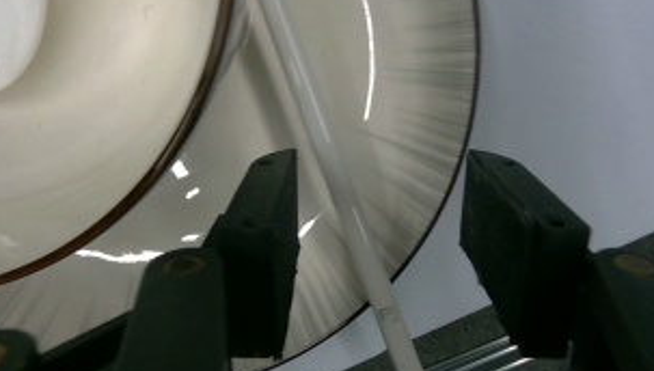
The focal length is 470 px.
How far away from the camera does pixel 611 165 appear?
6.15 inches

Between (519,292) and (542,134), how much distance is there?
90 millimetres

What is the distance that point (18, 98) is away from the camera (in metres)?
0.118

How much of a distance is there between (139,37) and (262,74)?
35mm

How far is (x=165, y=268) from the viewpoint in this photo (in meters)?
0.067

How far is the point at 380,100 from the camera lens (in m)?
0.132

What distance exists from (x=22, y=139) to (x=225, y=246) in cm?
8.2

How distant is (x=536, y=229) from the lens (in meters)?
0.073

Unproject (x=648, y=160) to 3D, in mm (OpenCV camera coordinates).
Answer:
(111, -9, 157)

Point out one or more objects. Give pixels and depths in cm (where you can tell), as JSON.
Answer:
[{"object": "plate", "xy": [404, 63], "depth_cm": 12.6}, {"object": "metal rail", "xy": [484, 365]}, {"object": "bowl", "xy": [48, 117], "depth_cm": 12.0}]

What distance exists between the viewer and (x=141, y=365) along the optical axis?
5.1 centimetres

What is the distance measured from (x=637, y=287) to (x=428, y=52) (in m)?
0.078

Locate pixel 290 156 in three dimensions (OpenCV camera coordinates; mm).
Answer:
(-7, -6, 97)

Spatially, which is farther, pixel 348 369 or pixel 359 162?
pixel 348 369

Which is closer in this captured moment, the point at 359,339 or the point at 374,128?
the point at 374,128

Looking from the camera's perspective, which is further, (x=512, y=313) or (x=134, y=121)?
(x=134, y=121)

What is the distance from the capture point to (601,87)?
148 mm

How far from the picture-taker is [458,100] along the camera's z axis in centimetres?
12.1
